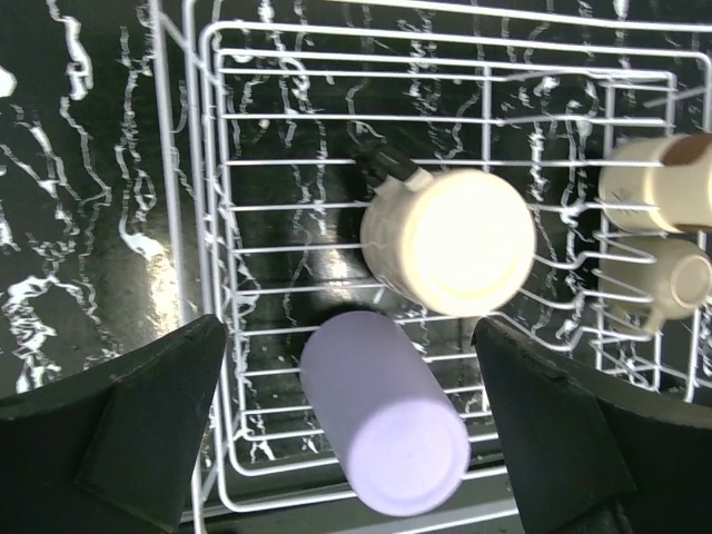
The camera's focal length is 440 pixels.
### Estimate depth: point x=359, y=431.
19.6 cm

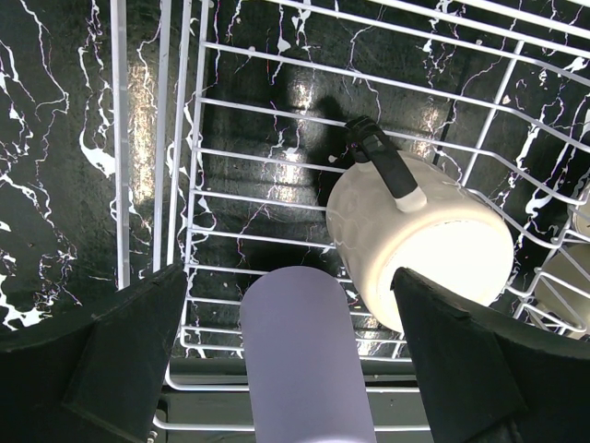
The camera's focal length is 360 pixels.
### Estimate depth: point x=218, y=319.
30.8 cm

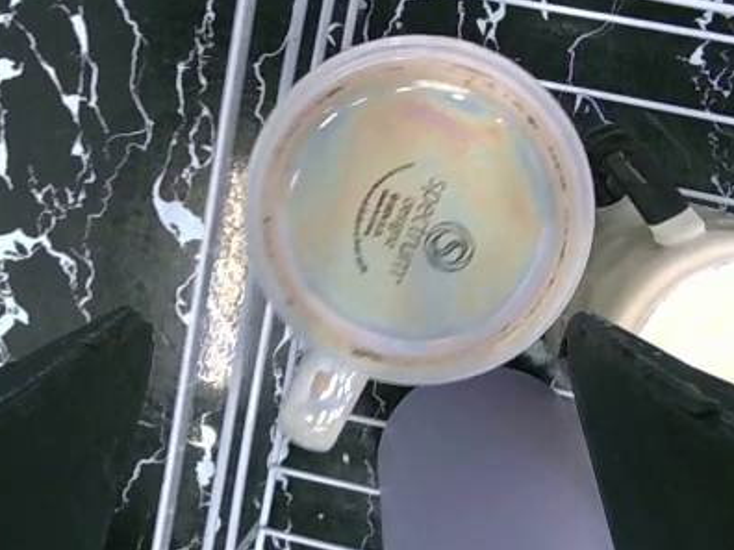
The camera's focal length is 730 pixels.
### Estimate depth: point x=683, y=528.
10.0 cm

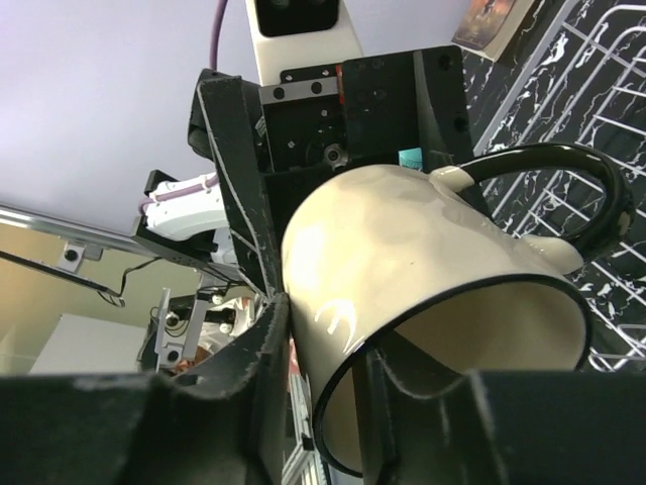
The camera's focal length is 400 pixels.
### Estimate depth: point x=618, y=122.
41.5 cm

